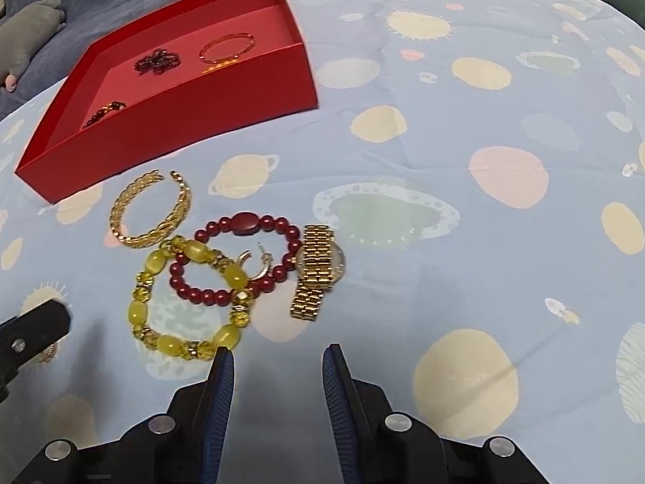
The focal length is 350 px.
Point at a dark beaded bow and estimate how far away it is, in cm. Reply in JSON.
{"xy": [163, 60], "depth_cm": 30.9}
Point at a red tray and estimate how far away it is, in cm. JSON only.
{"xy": [182, 106], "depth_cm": 20.0}
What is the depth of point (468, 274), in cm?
14.1
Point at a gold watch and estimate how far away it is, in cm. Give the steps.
Location: (320, 257)
Opposite edges: (313, 320), (324, 225)
Size in pixels = √((324 - 313)² + (320 - 225)²) = 96 px
True size ≈ 4.5 cm
Depth = focal length × true size / size in pixels = 350 × 4.5 / 96 = 16.4 cm
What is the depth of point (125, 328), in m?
0.178
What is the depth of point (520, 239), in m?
0.139
